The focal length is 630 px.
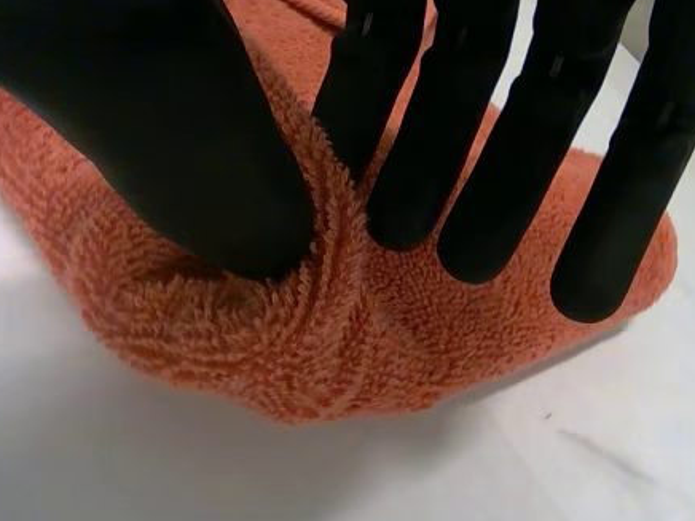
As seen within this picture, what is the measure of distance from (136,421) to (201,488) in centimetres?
2.0

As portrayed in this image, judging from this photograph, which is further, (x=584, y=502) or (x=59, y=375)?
(x=584, y=502)

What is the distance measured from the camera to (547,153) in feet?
0.41

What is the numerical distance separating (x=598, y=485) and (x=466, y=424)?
48mm

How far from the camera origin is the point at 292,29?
0.27 meters

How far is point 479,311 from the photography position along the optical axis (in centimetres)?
17.0

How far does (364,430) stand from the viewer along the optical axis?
156 mm

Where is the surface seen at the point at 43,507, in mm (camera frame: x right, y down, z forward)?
(-59, 48, 122)

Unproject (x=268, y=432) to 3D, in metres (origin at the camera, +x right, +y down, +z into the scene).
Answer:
(-0.018, 0.040, 0.146)

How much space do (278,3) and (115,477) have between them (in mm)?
216

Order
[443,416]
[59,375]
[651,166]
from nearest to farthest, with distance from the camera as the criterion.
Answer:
[651,166]
[59,375]
[443,416]

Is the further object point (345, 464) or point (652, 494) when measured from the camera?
point (652, 494)

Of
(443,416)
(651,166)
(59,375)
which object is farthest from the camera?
(443,416)

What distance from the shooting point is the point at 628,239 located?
0.376ft

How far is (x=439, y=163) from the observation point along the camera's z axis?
0.13 meters

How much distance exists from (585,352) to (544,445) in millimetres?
53

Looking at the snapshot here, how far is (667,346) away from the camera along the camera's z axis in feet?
0.83

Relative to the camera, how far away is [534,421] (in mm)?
182

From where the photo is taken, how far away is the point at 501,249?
0.13 meters

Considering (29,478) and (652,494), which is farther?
(652,494)

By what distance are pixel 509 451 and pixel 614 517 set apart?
0.04m

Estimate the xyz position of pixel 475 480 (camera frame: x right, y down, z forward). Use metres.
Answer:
(0.034, 0.058, 0.160)
